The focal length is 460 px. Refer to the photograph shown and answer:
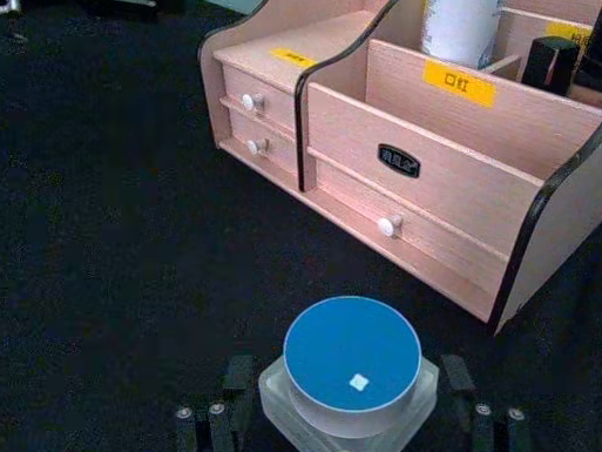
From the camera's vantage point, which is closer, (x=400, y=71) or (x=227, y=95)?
(x=400, y=71)

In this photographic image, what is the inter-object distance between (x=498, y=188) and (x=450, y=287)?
0.074 metres

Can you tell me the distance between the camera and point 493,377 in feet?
0.764

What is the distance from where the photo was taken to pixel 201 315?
27.3 cm

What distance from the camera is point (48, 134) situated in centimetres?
44.8

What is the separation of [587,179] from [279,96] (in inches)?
7.85

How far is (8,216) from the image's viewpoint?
352mm

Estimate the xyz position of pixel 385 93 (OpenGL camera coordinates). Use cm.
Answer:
(5.9, 9.3, -32.0)

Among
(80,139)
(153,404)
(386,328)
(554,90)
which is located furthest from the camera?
(80,139)

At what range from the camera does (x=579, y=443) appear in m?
0.206

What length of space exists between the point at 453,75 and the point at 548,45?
2.07 inches

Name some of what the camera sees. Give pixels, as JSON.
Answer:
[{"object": "jar", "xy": [352, 355]}]

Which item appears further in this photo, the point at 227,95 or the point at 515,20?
the point at 227,95

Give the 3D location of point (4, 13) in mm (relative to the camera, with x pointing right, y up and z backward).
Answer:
(-224, 161, -357)

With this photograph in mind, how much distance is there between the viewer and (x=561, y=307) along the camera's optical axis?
10.38 inches

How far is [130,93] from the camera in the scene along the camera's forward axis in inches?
20.29

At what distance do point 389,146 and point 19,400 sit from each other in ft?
0.769

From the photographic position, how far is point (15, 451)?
21.7 cm
